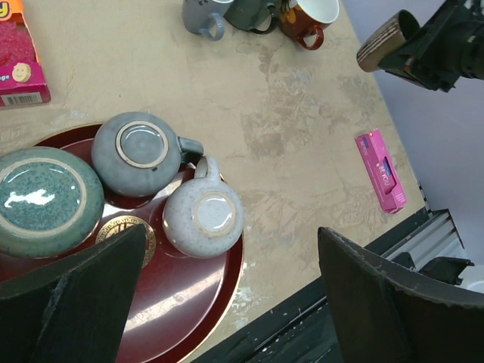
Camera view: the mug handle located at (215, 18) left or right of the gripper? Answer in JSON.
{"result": "left"}

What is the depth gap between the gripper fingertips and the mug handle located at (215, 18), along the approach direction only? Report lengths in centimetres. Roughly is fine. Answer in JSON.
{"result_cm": 38}

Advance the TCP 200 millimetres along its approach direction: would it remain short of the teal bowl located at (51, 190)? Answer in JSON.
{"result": false}

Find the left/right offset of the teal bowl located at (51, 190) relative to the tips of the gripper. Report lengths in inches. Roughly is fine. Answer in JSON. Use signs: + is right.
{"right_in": -7}

